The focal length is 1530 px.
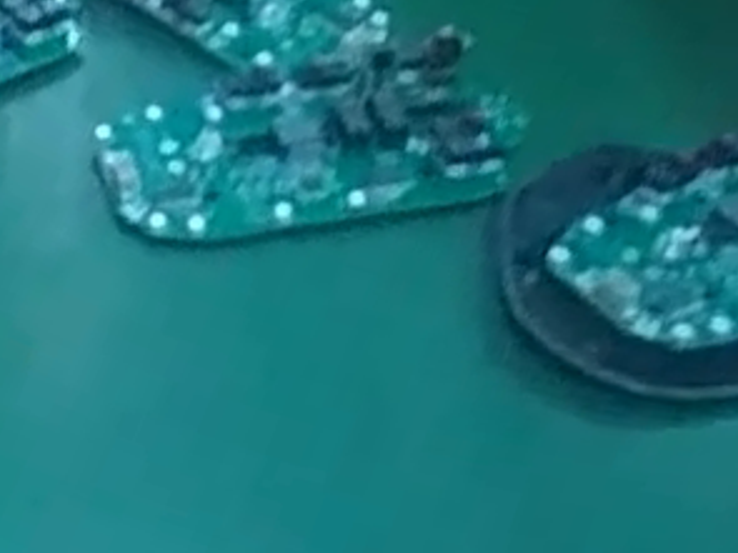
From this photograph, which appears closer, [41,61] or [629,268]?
[629,268]

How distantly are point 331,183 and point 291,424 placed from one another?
0.183ft

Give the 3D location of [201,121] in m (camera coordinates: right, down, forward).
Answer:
(-0.038, -0.035, 0.345)

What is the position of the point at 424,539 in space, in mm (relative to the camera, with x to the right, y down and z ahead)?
(13, 61, 355)

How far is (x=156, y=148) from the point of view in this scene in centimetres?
33.6

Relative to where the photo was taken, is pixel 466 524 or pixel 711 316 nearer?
pixel 711 316

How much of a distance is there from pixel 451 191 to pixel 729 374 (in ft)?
0.237

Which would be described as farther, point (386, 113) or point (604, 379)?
point (386, 113)

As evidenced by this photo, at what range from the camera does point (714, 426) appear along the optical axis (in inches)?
12.55

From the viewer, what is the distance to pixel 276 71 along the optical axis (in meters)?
0.355

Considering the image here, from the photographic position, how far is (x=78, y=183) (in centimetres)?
33.8

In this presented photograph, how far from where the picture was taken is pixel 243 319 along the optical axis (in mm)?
338

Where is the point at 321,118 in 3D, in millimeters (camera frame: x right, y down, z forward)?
(-11, -36, 349)

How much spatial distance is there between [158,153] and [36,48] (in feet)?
0.161

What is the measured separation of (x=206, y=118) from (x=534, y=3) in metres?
0.456

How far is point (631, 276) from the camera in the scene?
324 millimetres

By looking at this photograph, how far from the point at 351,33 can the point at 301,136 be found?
0.137 ft

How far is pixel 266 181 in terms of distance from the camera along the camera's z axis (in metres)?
0.335

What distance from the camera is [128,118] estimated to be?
342 mm

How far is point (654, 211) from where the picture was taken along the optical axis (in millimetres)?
340

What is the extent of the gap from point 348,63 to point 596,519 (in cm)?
11.8
